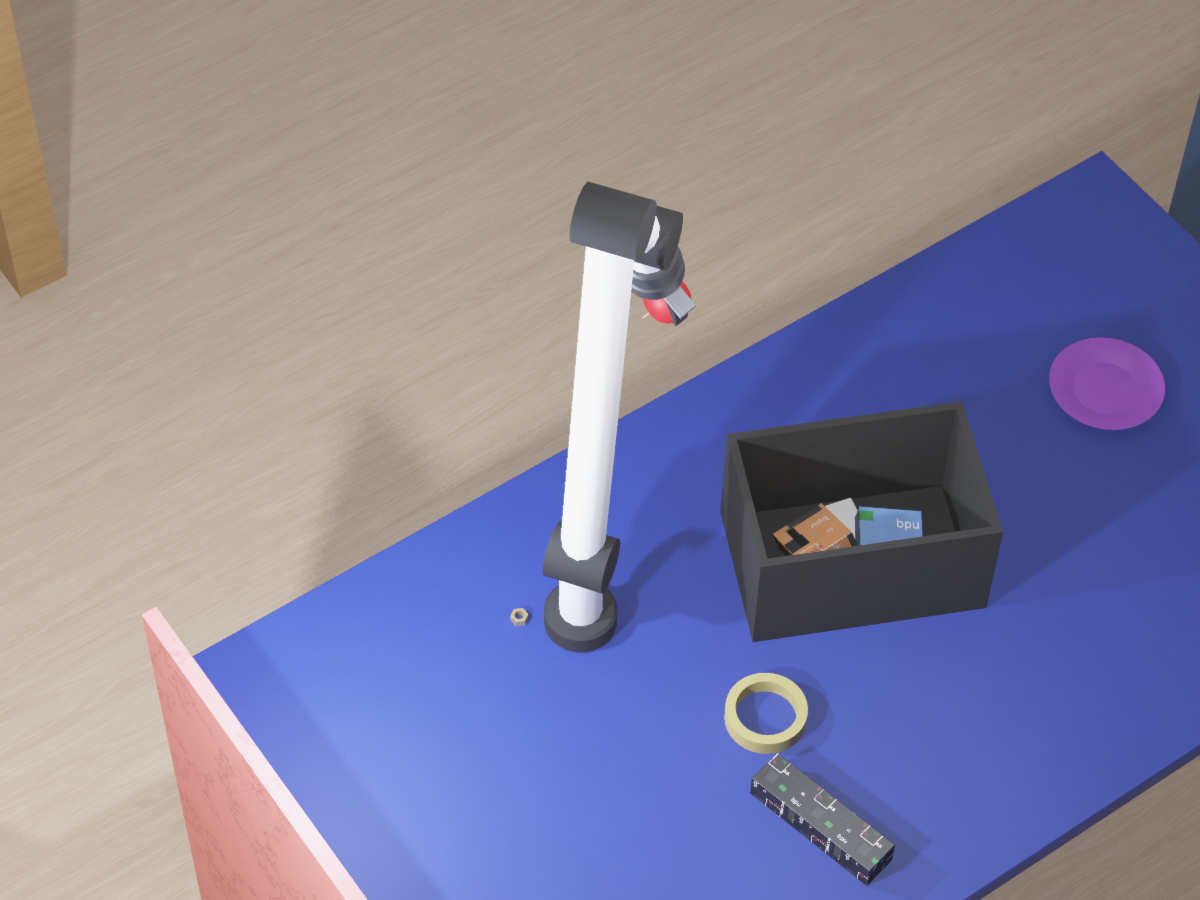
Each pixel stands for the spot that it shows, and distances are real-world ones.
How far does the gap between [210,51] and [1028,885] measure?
6.793 feet

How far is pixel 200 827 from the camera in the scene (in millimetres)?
3871

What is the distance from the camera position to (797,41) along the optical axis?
519.1cm

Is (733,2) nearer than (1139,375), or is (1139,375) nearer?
(1139,375)

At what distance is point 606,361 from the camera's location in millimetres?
3289

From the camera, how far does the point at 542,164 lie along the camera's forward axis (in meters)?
5.016

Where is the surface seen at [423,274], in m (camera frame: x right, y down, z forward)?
(-0.292, -0.290, 4.872)

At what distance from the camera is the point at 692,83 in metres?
5.129

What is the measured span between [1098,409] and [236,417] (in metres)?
1.480

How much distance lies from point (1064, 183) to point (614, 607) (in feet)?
3.164

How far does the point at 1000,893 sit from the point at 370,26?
1954mm

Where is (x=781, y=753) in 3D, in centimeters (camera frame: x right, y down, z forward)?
(22.0, 36.8, 357.5)

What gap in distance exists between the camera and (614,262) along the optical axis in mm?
3183

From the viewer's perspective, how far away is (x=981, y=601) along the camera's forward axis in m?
3.685

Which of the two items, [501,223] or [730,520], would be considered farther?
[501,223]

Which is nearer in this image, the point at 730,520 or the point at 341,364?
the point at 730,520

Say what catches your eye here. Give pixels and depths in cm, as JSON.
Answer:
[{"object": "plate", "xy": [1107, 383], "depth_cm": 390.5}]

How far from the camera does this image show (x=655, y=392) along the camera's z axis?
4736 millimetres
